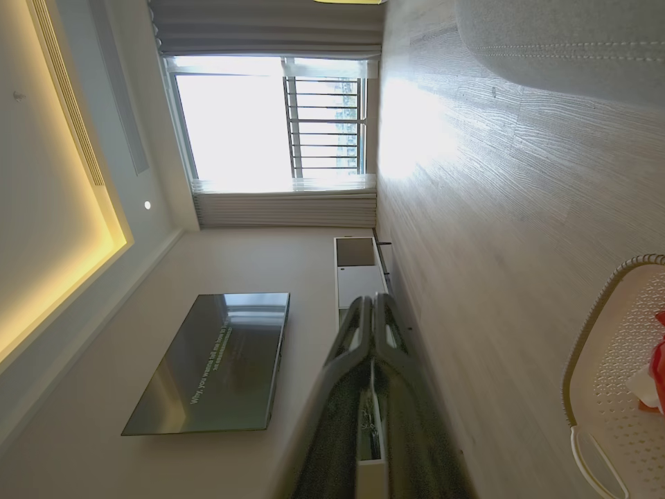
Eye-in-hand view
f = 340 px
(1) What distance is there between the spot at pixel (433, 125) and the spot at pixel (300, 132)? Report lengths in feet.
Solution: 7.4
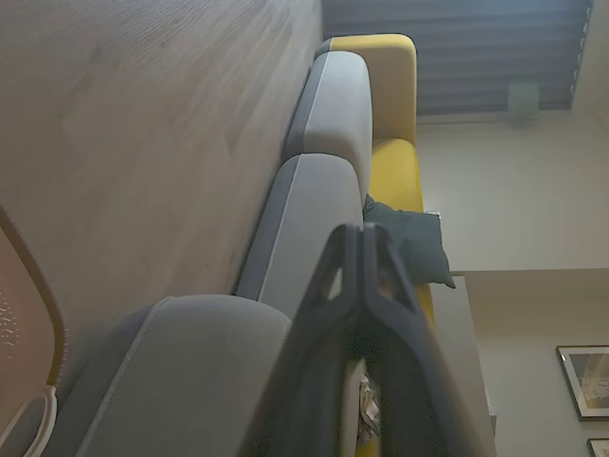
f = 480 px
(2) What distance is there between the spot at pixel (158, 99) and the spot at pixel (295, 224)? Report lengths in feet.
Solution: 2.1
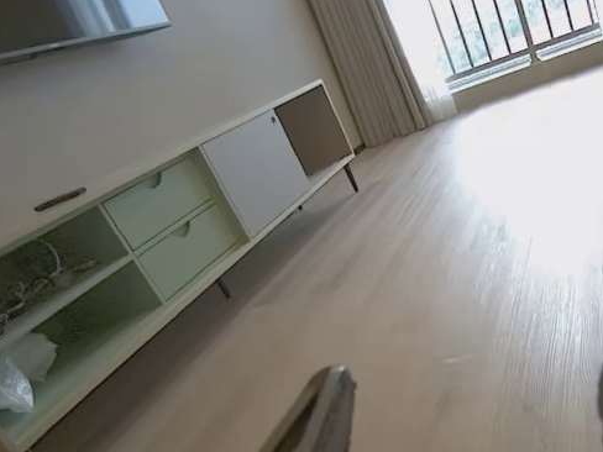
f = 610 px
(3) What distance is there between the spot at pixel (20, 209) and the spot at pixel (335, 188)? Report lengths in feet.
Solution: 4.7
